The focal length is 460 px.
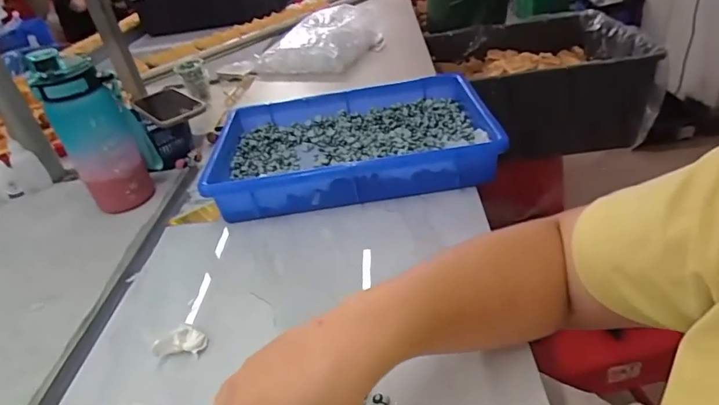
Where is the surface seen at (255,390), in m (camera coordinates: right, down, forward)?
(-0.058, 0.106, 0.261)

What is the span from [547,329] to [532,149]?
912mm

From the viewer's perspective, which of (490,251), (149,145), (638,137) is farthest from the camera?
(638,137)

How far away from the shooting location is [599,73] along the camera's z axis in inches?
41.83

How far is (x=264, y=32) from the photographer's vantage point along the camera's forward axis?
52.41 inches

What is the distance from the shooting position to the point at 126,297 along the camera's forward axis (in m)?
0.503

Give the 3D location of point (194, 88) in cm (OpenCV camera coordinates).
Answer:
(-33.9, -23.4, 95.0)

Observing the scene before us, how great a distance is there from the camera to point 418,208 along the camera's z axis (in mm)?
559

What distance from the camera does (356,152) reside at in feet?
2.113

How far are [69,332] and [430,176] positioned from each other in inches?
16.58

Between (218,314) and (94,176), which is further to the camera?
(94,176)

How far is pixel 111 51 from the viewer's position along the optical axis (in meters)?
0.898

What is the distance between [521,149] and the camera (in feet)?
3.885

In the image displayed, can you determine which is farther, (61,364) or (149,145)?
(149,145)

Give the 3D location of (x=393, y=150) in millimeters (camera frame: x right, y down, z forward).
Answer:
(46, -70, 626)

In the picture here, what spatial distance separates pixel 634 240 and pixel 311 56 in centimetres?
87.2

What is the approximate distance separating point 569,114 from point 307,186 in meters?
0.832

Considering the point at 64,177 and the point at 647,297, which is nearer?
the point at 647,297

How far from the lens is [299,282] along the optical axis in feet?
1.578

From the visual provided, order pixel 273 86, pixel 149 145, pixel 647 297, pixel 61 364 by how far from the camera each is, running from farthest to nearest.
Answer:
pixel 273 86 → pixel 149 145 → pixel 61 364 → pixel 647 297

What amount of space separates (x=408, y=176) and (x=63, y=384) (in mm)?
406

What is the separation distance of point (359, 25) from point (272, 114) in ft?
1.880

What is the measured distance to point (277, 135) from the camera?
72.7cm
